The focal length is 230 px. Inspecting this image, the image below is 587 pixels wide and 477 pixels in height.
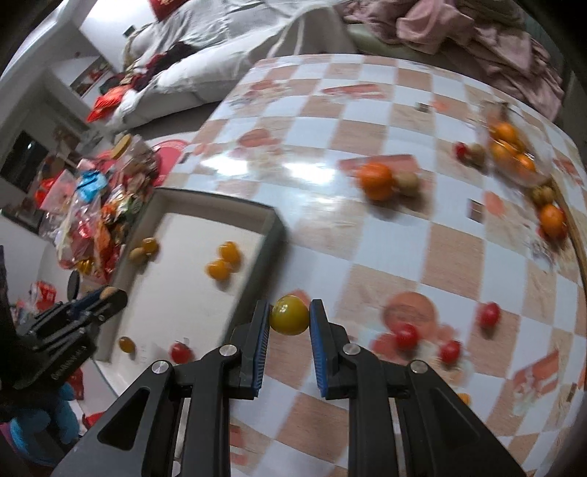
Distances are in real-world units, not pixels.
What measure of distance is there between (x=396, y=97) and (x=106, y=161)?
105.8 centimetres

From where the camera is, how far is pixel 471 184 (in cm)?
18.4

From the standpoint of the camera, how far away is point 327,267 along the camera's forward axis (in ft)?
0.679

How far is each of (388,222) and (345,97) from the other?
224 millimetres

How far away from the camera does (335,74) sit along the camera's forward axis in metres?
0.315

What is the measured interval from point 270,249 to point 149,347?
0.201 metres

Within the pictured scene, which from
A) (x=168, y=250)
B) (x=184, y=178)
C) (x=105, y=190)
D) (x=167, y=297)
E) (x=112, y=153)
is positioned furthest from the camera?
(x=105, y=190)

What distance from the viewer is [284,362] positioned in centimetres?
18.8

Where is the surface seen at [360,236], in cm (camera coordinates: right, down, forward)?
(6.9, -1.3, 20.7)

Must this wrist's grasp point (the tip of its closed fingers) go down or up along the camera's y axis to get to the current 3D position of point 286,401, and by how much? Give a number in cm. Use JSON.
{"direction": "down", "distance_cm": 10.2}

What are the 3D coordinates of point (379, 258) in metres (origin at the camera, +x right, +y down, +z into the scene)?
(0.083, 0.007, 0.195)

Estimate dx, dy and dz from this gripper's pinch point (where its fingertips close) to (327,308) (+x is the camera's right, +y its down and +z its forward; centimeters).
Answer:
(3.4, 1.5, 6.5)

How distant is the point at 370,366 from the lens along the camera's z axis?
63 mm

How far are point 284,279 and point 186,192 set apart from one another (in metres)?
0.166

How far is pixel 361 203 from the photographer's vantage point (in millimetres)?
218

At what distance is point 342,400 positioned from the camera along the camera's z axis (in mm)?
161

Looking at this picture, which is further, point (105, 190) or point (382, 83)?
point (105, 190)

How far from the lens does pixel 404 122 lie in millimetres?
237

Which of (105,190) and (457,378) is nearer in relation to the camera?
(457,378)

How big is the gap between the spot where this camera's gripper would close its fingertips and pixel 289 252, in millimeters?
100

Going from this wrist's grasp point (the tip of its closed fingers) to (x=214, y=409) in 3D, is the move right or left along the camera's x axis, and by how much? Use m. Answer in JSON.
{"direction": "left", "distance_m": 0.020}

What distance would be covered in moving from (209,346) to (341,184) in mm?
220

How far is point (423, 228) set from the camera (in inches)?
7.48

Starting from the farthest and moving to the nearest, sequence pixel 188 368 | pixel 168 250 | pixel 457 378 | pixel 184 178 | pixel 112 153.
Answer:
pixel 112 153, pixel 184 178, pixel 168 250, pixel 457 378, pixel 188 368

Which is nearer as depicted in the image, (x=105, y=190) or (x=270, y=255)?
(x=270, y=255)

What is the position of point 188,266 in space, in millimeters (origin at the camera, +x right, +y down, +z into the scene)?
(-119, 19, 251)

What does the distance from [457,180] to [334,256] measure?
169 mm
